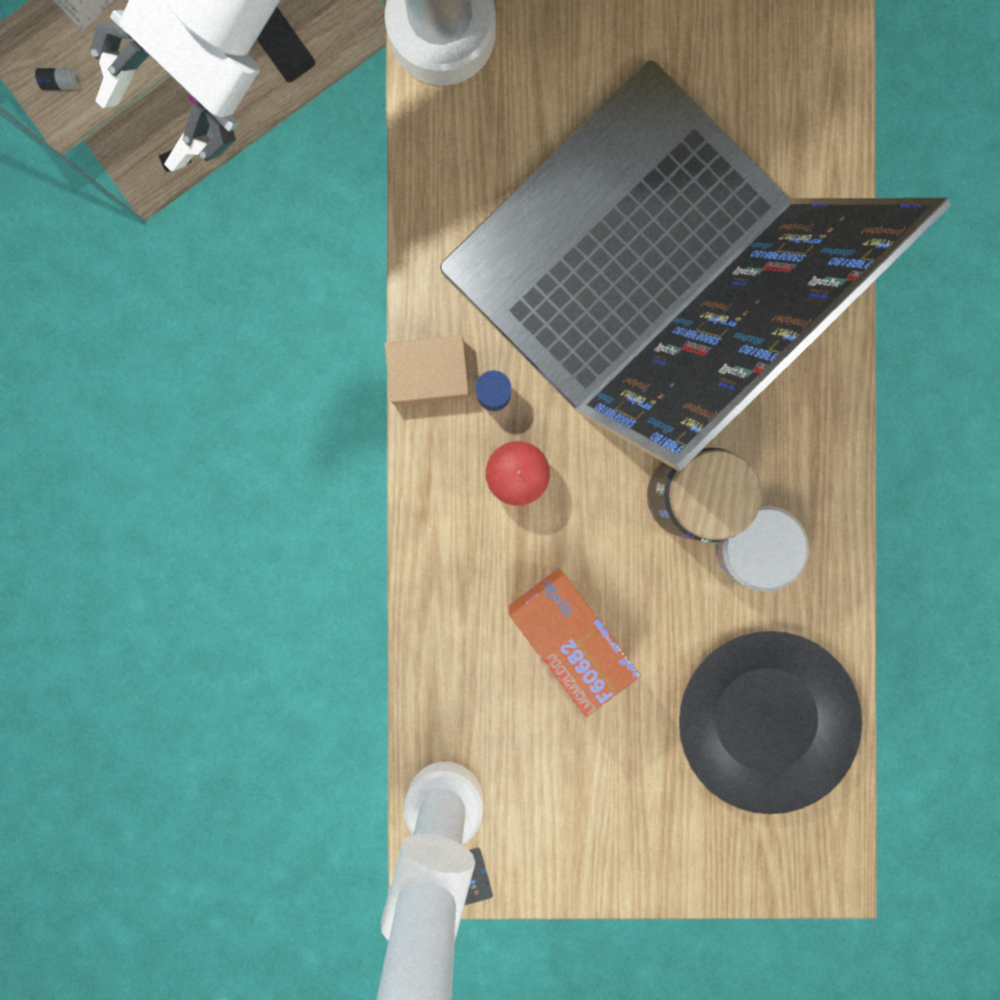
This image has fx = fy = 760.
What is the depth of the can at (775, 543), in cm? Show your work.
True size: about 8.5 cm
Opposite edges: (732, 579), (800, 524)
Apparent size = sqrt((800 - 732)^2 + (579 - 524)^2) = 87 px
Depth = focal length * true size / apparent size = 760 * 8.5 / 87 = 74.3 cm
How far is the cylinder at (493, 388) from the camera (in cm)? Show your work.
True size: about 4.0 cm
Opposite edges: (493, 370), (493, 411)
Apparent size = 411 - 370 = 41 px
Depth = focal length * true size / apparent size = 760 * 4.0 / 41 = 74.1 cm
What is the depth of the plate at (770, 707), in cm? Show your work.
True size: about 18.4 cm
Opposite edges: (770, 631), (770, 813)
Apparent size = 813 - 631 = 182 px
Depth = focal length * true size / apparent size = 760 * 18.4 / 182 = 76.8 cm
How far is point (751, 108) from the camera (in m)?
0.78
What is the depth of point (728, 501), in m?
0.68
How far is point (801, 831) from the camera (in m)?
0.78
